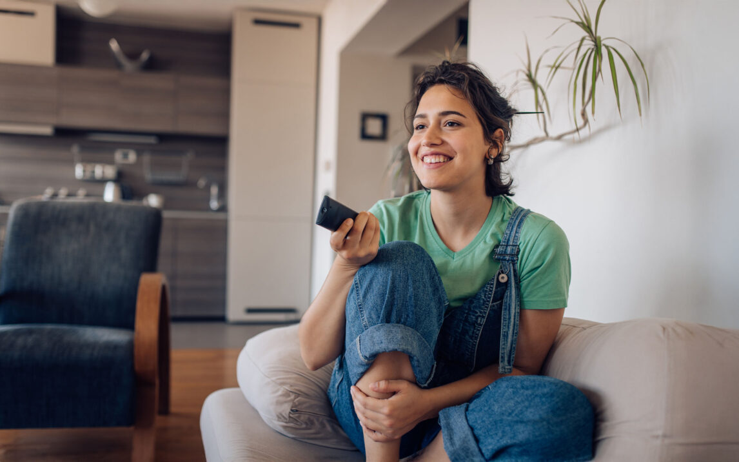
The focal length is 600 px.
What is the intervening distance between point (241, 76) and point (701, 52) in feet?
13.5

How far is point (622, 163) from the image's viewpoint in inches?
69.2

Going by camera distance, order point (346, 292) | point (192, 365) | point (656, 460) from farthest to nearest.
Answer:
point (192, 365) → point (346, 292) → point (656, 460)

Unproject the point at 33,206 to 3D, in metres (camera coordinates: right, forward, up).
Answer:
(-1.36, 2.42, 0.10)

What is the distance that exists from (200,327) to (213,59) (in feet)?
8.31

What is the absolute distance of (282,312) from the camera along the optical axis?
17.1 feet

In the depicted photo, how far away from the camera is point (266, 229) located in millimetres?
5145

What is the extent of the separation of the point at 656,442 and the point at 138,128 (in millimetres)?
4953

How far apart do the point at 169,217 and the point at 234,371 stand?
2.13 m

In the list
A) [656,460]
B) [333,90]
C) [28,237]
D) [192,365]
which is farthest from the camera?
[333,90]

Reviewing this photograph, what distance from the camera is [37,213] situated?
2408 mm

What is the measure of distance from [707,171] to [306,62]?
4159 millimetres

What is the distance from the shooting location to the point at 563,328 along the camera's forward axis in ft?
4.62

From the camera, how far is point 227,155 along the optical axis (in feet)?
18.3

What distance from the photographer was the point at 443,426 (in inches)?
45.9

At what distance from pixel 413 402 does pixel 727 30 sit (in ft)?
3.65

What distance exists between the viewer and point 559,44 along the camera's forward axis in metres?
2.09

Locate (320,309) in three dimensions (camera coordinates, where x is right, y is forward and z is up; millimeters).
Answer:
(-108, 1322, -174)

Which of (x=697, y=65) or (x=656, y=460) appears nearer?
(x=656, y=460)

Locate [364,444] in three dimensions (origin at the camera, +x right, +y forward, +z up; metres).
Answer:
(-0.01, 1.36, -0.49)

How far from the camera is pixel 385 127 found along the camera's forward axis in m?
4.66

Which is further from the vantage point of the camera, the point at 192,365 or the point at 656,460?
the point at 192,365

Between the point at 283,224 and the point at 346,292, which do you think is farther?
the point at 283,224
